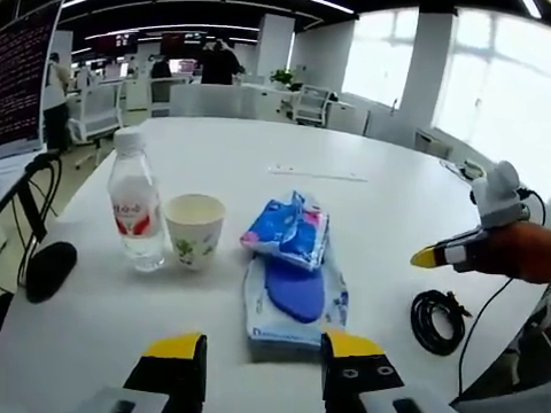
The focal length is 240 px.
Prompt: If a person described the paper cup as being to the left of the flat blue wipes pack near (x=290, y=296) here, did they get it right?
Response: Yes

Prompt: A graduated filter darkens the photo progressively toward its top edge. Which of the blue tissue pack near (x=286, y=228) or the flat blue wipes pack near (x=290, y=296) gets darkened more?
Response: The blue tissue pack

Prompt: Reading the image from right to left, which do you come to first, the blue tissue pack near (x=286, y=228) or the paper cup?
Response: The blue tissue pack

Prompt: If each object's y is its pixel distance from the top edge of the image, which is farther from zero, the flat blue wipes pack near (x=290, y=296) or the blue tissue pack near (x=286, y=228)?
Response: The flat blue wipes pack

